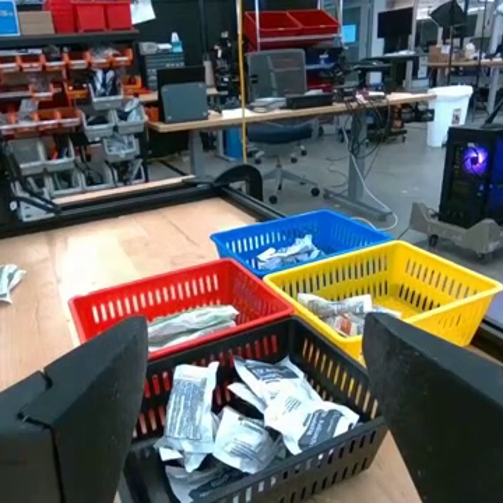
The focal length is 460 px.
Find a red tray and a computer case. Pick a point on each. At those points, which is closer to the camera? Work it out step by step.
Red tray: pixel (213, 284), depth ≈ 42.2 cm
Computer case: pixel (498, 161), depth ≈ 216.3 cm
Depths: 42.2 < 216.3
Closer: red tray
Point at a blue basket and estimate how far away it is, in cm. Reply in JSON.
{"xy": [340, 235], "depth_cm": 50.3}
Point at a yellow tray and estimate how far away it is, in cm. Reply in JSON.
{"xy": [439, 294], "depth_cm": 38.8}
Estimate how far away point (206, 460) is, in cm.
26.9
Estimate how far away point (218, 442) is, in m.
0.259
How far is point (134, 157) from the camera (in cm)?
236.1
